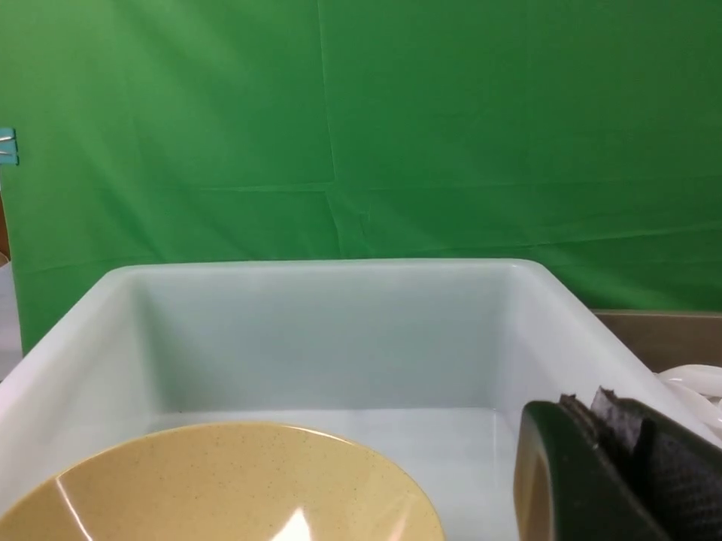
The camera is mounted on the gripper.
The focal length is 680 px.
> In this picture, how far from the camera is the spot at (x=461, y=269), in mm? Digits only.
639
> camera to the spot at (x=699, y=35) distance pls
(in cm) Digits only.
62.9
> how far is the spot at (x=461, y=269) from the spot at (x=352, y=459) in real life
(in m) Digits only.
0.275
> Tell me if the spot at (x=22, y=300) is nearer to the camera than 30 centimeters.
no
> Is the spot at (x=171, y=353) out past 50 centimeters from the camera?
yes
